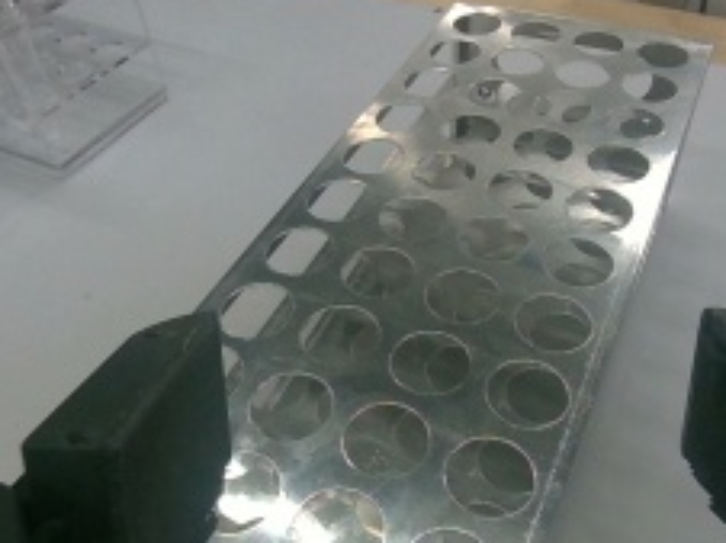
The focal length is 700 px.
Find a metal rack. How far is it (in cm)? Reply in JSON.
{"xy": [451, 300], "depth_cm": 17.8}
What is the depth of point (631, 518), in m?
0.218
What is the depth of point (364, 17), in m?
0.428
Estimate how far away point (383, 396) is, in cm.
16.0
